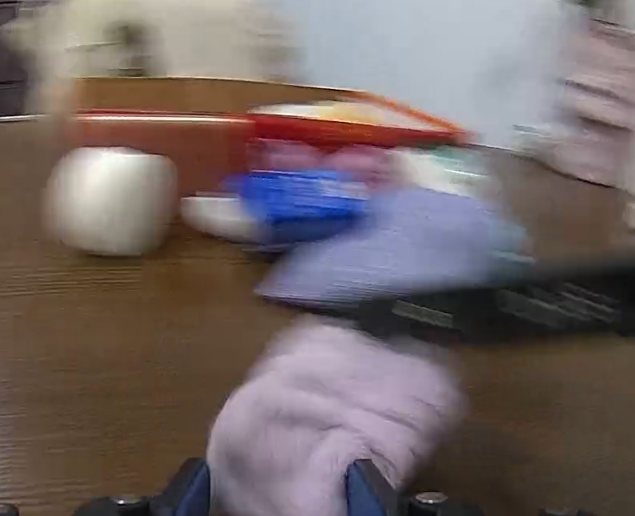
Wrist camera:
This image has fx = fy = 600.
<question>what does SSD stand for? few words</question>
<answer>solid-state drive</answer>
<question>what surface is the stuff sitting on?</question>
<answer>a dark brown wooden tabletop</answer>
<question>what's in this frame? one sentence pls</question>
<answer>A motion-blurred view of a gripper at a soft pinkish-lilac fabric item, with a dark strip-like object, a white rounded object, a blue packet and a red-orange open box behind it.</answer>
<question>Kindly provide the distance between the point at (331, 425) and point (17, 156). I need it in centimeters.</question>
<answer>49.3</answer>
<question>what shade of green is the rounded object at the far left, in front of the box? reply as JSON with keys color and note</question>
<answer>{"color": "white", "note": "the rounded object at the left is white, not green"}</answer>
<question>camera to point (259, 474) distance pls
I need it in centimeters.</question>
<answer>14.7</answer>
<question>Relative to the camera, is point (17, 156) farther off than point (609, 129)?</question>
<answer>No</answer>
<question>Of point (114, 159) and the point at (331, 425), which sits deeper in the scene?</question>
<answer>point (114, 159)</answer>
